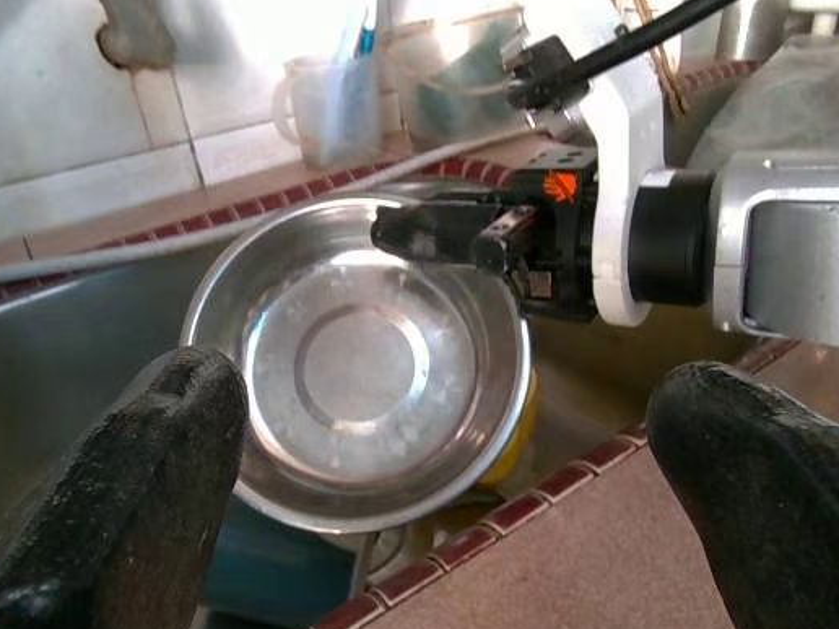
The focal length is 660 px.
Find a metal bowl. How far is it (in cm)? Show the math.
Location: (386, 366)
Edges: (308, 206), (420, 515)
Size in pixels = sqrt((420 - 308)^2 + (515 - 206)^2) = 329 px
Physical size: about 13.9 cm
Depth = focal length * physical size / size in pixels = 660 * 13.9 / 329 = 27.9 cm
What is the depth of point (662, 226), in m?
0.213
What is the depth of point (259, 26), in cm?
48.9
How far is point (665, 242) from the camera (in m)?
0.213
